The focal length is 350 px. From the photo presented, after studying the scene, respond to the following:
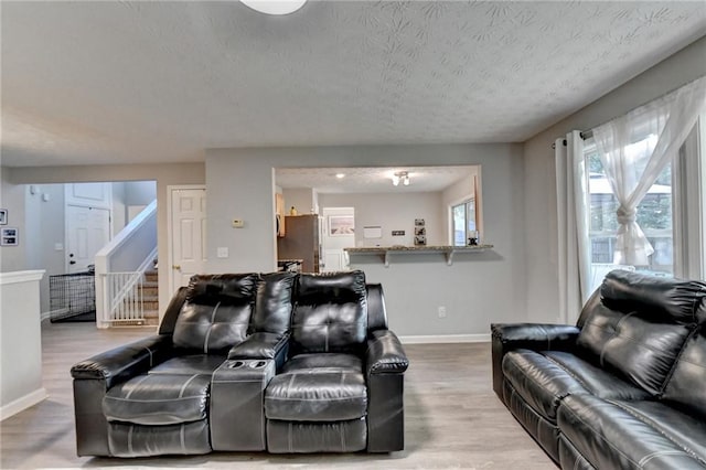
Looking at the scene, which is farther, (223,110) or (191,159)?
(191,159)

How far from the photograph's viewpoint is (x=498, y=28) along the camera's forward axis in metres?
1.99

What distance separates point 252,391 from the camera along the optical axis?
198 centimetres

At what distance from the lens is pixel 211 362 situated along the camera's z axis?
239 cm

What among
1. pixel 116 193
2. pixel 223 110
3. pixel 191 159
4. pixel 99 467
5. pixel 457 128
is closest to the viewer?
pixel 99 467

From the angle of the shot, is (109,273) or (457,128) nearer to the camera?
(457,128)

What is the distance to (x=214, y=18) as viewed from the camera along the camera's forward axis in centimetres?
188

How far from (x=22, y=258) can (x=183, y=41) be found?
5.75 meters

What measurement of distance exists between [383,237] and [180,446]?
7.09 metres

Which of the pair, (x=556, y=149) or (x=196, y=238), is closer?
(x=556, y=149)

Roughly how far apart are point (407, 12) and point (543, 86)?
1572mm

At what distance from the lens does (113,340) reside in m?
4.68

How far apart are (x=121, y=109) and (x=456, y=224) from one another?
6.62 meters

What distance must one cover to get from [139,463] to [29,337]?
1.70m

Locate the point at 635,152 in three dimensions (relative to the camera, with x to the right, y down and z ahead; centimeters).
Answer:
(213, -62, 261)

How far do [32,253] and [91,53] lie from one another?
5445 mm

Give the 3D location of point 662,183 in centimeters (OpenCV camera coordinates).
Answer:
(224, -37, 251)

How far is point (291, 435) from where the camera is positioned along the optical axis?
1.99 metres

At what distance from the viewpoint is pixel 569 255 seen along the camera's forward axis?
127 inches

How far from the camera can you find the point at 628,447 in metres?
1.29

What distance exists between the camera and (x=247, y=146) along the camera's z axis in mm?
4344

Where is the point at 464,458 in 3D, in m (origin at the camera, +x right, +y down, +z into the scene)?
(0.66, 1.31, 2.03)

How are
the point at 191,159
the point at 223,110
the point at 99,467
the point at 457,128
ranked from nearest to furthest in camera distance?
the point at 99,467
the point at 223,110
the point at 457,128
the point at 191,159
